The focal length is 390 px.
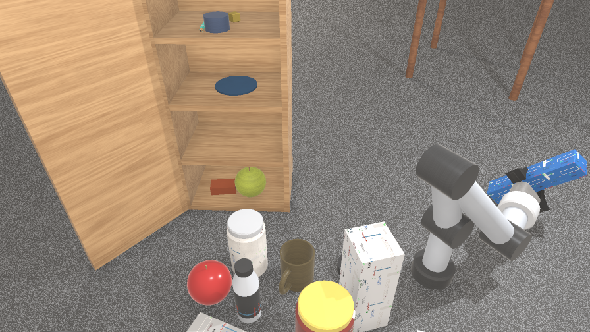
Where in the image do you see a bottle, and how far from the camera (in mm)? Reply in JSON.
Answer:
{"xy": [246, 291], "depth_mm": 650}

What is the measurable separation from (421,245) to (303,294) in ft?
1.234

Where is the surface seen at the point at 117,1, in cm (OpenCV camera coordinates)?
(-28.5, -26.4, 62.7)

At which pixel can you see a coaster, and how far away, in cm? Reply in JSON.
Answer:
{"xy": [236, 85], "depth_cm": 83.9}

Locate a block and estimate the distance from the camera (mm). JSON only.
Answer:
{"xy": [222, 186], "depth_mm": 962}

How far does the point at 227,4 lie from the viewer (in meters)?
0.816

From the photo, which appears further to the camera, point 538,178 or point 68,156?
point 538,178

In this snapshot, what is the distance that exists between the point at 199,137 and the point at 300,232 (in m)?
0.327

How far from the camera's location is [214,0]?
2.666ft

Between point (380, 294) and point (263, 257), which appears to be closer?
point (380, 294)

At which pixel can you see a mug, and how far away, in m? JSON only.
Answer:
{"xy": [296, 273], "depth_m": 0.724}

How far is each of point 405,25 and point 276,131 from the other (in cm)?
146.0

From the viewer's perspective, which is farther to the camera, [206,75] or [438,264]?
[206,75]

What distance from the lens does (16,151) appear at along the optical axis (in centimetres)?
114.8

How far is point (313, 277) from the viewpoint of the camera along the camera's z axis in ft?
2.514

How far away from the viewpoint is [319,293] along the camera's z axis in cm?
58.6

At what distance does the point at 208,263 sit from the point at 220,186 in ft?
0.903

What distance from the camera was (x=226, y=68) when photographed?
0.901 m

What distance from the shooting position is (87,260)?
0.822 metres

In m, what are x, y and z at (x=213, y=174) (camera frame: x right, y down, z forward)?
(-0.217, 0.024, 1.035)

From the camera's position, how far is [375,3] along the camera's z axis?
243.6 centimetres
